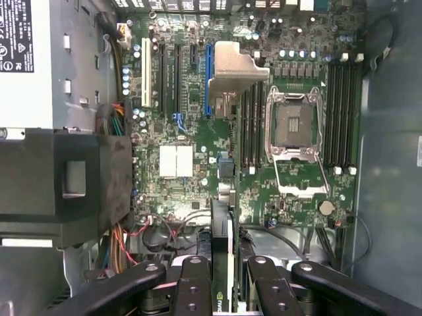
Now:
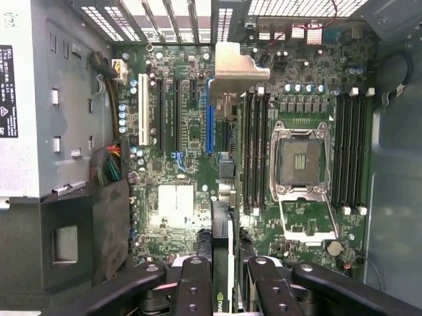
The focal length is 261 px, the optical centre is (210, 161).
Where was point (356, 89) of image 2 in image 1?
[346, 54]
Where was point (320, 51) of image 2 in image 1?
[312, 19]
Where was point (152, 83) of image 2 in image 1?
[155, 47]
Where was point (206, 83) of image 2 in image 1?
[205, 49]
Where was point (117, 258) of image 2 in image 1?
[120, 208]
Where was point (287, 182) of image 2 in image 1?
[281, 143]
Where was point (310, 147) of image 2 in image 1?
[303, 110]
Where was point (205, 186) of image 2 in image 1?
[204, 147]
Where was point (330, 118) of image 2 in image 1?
[322, 84]
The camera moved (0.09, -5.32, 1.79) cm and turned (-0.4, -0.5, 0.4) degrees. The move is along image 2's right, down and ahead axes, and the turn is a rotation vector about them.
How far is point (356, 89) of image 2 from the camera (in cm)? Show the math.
In image 1: (346, 54)
Lens distortion: small
Corrected for the turn = (346, 54) rotated by (0.4, 0.5, -0.4) degrees = (349, 50)
Shift in y = 50 − 89 = -39 px
Pixels from centre = 50 − 161 = -111 px
Depth = (focal length × move down − pixels from centre × move ahead) / shift = (261 × (-5.32) − (-111) × 1.79) / (-39) = (-1388.52 − (-198.69)) / (-39) = -1189.83 / (-39) = 30.5 cm
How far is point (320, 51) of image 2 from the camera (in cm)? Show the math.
In image 1: (312, 19)
Lens distortion: small
Corrected for the turn = (312, 19) rotated by (0.4, 0.5, -0.4) degrees = (314, 15)
Shift in y = 15 − 51 = -36 px
Pixels from centre = 15 − 161 = -146 px
Depth = (focal length × move down − pixels from centre × move ahead) / shift = (261 × (-5.32) − (-146) × 1.79) / (-36) = (-1388.52 − (-261.34)) / (-36) = -1127.18 / (-36) = 31.3 cm
